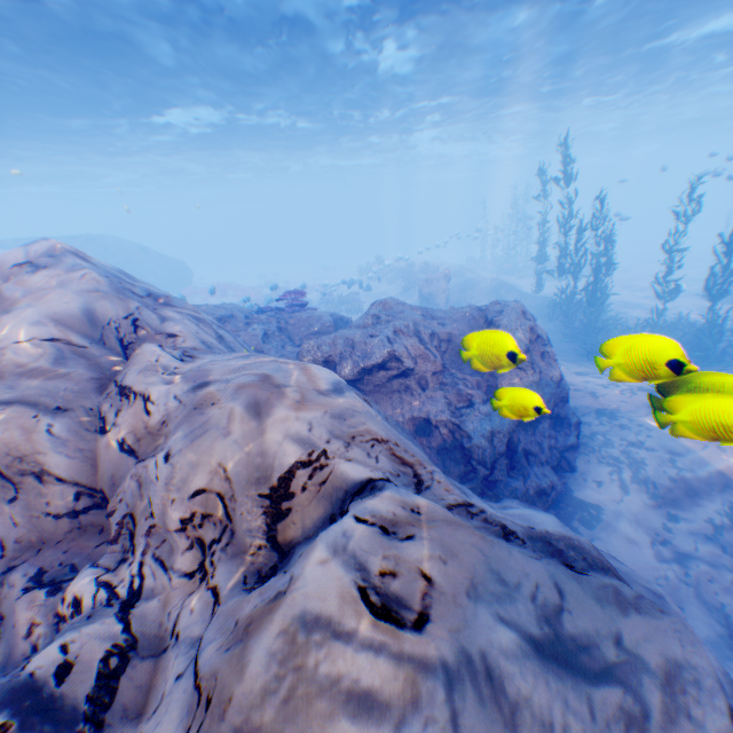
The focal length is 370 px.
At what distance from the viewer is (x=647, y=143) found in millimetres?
48781

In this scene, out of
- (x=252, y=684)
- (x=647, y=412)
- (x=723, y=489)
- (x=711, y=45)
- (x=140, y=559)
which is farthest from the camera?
(x=711, y=45)

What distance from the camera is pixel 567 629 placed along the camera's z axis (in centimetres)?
153

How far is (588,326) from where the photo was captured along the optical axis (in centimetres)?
1483

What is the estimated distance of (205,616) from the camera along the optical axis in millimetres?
2121

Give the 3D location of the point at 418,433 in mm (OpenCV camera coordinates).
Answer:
(1005, 1293, 7070)

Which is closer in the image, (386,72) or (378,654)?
(378,654)

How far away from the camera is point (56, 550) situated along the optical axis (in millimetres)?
3248

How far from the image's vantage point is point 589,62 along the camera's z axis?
64.4ft

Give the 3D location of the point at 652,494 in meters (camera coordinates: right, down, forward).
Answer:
(5.31, 2.38, 6.82)

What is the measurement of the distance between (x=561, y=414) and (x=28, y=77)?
977 inches

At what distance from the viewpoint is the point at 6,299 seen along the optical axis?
4684 millimetres

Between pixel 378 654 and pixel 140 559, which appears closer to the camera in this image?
pixel 378 654

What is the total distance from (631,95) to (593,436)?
31.2 metres

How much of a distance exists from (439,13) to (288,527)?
60.7 feet

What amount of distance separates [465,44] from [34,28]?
16483mm

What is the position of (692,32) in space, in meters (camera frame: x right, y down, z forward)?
(15.21, -15.59, 17.11)

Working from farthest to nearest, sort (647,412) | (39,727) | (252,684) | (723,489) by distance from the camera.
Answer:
(647,412) → (723,489) → (39,727) → (252,684)

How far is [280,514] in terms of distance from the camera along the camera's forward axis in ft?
8.35

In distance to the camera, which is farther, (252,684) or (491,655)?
(491,655)

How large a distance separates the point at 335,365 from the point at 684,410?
528 cm

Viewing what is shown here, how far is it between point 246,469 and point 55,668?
1.31 m

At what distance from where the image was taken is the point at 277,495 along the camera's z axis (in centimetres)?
254
